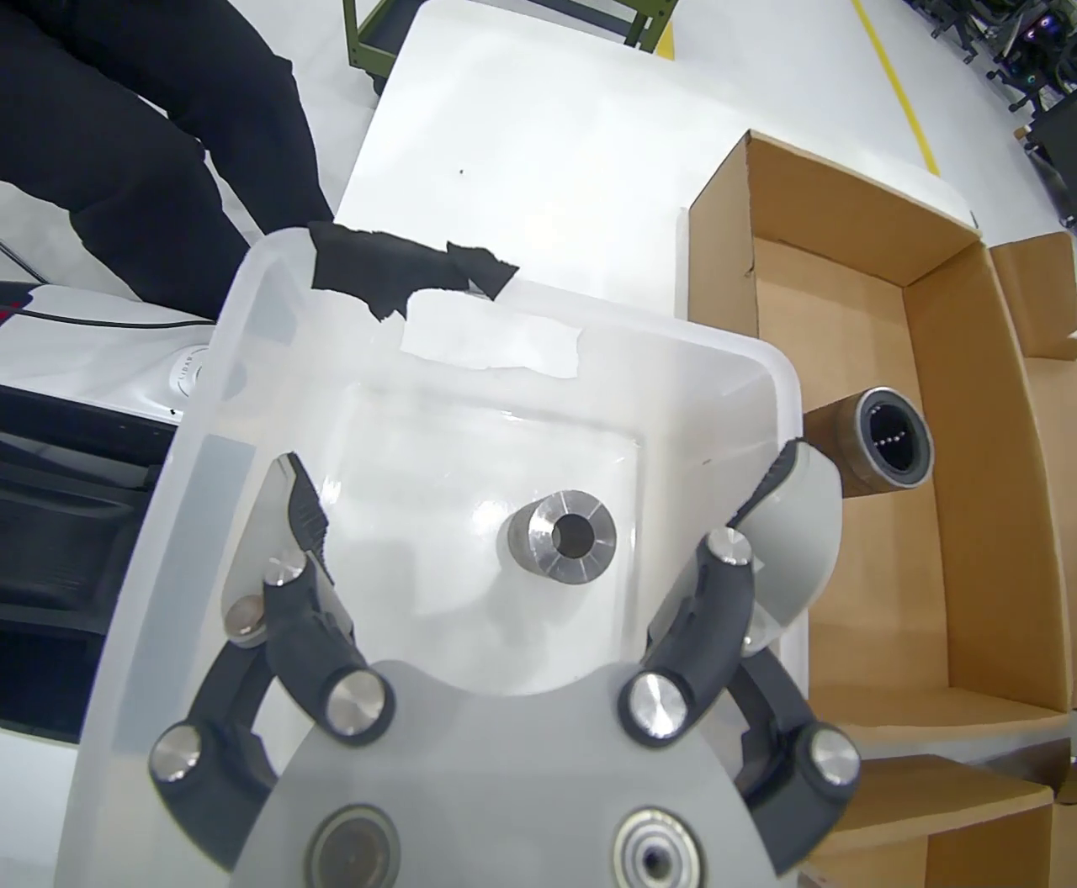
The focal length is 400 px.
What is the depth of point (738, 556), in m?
0.082
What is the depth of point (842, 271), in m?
0.307
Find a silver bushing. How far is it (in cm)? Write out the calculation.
Location: (564, 547)
Endpoints: (562, 490), (562, 582)
Apparent span = 582 − 490 = 92 px
Physical span ≈ 3.7 cm
Depth = focal length × physical span / apparent span = 400 × 3.7 / 92 = 16.1 cm
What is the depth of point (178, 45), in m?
0.359
